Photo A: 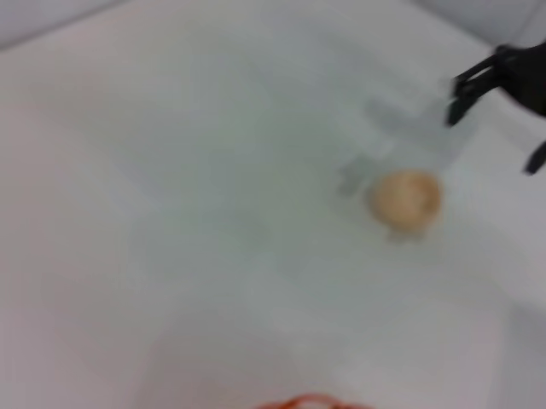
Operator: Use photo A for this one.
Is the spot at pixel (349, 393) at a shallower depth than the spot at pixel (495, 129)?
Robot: Yep
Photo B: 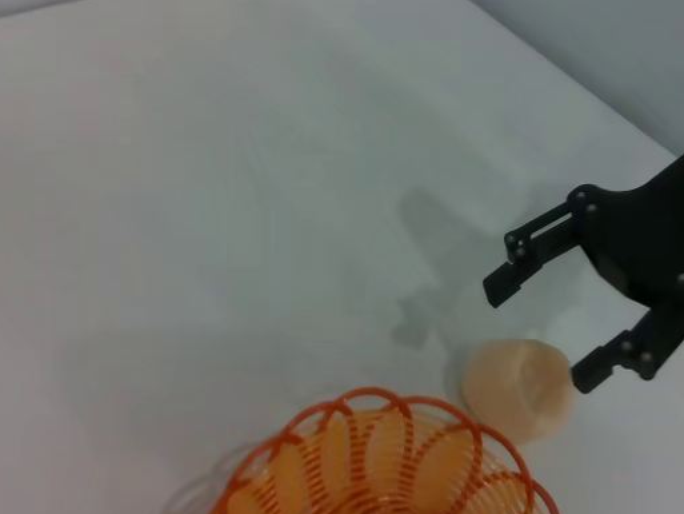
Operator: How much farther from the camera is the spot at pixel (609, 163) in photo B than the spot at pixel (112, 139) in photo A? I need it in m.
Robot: 0.317
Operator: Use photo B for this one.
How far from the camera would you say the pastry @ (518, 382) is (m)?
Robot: 0.436
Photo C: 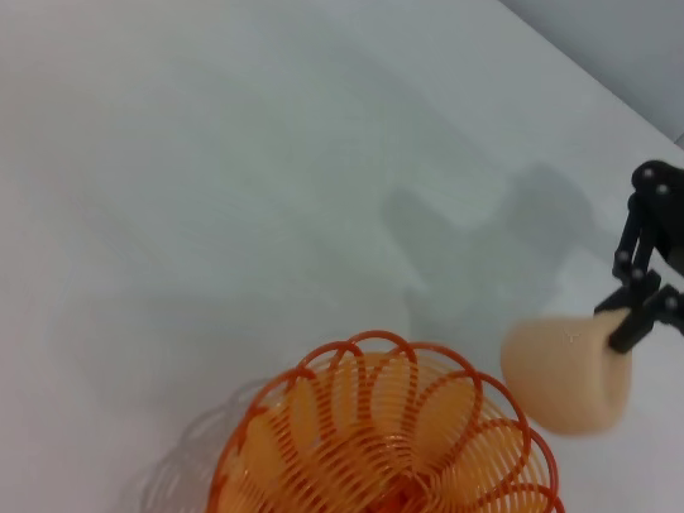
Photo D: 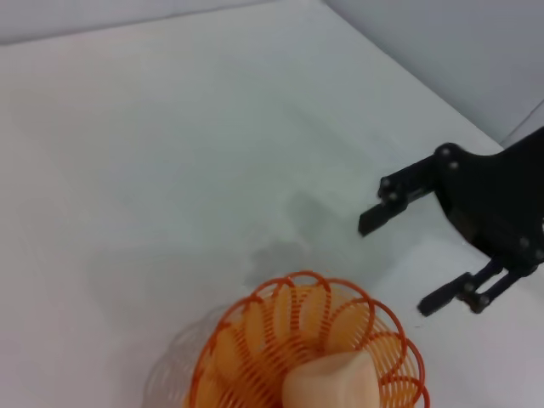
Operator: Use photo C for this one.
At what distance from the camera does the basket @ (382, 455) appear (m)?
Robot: 0.350
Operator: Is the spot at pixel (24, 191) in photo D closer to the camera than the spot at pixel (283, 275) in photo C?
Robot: Yep
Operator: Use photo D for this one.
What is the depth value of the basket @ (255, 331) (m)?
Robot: 0.323
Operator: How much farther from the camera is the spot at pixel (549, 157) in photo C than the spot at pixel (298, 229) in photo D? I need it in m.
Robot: 0.211
